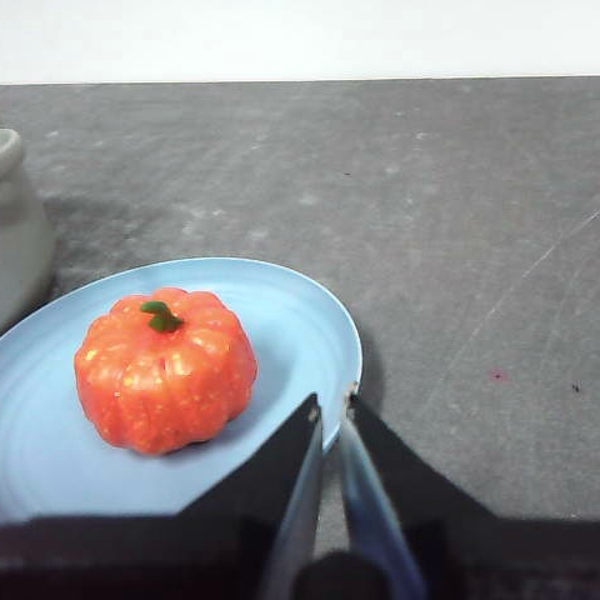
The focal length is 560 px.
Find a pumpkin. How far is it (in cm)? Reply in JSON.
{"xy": [168, 370], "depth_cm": 23.5}
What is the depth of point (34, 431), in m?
0.279
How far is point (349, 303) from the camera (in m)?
0.351
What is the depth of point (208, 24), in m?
0.736
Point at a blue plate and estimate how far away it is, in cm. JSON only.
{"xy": [9, 424], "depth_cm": 28.1}
